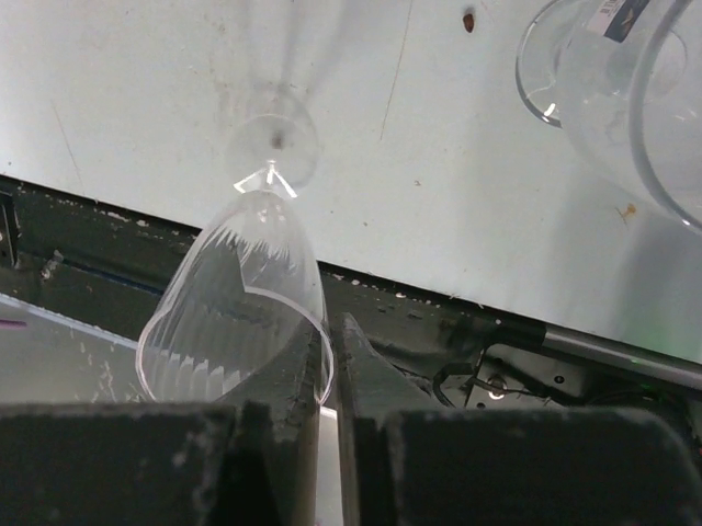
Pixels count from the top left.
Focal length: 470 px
I'm trying to tell which is farther from the camera, point (468,332) or point (392,86). -> point (468,332)
Need the closer of point (527,136) and point (135,172) to the camera. -> point (527,136)
What's the z-distance of point (114,201) from the camera? Roughly is fine. -> ~37 cm
Can you tell how far point (630,61) is from the camera? Roughly is fine. -> ~8 cm
